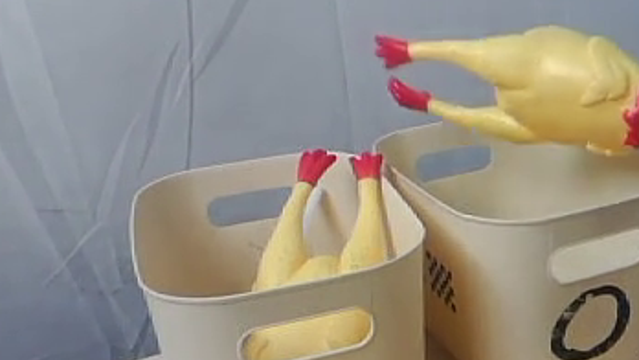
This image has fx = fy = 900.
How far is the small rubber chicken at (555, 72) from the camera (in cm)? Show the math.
Physical size: about 7.3 cm
Edge pixels: (546, 143), (562, 28)
Apparent size = sqrt((562 - 546)^2 + (143 - 28)^2) = 116 px
Depth = focal length * physical size / apparent size = 900 * 7.3 / 116 = 56.6 cm
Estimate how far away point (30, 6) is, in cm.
74.4
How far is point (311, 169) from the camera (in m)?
0.69
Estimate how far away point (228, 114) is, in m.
0.84
